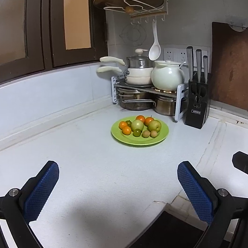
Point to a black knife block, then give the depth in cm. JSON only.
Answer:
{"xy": [198, 105], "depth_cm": 53.6}

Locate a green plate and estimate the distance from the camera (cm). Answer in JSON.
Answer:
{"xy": [138, 141], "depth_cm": 48.8}

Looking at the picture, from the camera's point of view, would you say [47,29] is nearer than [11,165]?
No

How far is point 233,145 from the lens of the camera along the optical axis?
0.44m

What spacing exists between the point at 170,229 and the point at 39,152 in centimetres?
47.9

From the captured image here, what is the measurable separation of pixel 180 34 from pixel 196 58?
0.15 m

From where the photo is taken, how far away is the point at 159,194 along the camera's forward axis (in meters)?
0.30

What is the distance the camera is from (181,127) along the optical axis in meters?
0.59

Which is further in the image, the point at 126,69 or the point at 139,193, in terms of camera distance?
the point at 126,69

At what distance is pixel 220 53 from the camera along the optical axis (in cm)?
49.3

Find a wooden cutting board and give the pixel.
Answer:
(237,67)

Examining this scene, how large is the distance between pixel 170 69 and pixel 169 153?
0.35 meters

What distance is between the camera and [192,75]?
48.7 centimetres

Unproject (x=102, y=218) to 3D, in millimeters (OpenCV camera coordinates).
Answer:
(-44, 198, 252)

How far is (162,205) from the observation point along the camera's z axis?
0.28m

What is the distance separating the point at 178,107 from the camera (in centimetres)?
57.2

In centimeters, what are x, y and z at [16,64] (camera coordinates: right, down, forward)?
(-46.7, -26.0, 46.1)

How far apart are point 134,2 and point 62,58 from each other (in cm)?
43.5

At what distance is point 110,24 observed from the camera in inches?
27.65

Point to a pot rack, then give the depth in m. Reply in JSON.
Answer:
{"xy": [180, 103], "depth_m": 0.573}

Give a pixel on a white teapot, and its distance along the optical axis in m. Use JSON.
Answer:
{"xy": [167, 76], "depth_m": 0.562}

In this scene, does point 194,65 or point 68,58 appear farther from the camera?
point 68,58
